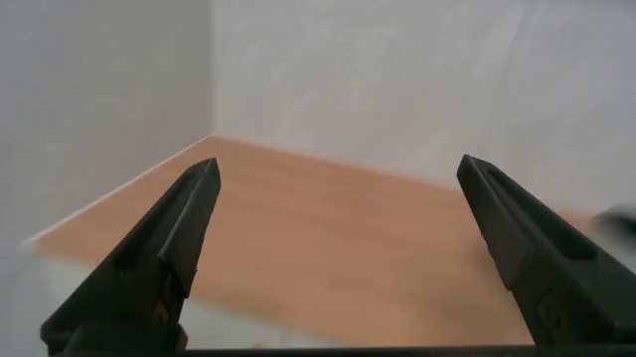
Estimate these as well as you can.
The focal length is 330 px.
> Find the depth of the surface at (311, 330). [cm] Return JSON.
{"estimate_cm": 43.0}
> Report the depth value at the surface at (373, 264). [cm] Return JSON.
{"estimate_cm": 56.7}
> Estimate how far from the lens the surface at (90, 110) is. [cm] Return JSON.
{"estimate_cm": 58.8}
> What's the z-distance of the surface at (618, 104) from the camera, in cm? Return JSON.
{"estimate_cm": 76.5}
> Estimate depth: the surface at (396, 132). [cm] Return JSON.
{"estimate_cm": 91.9}
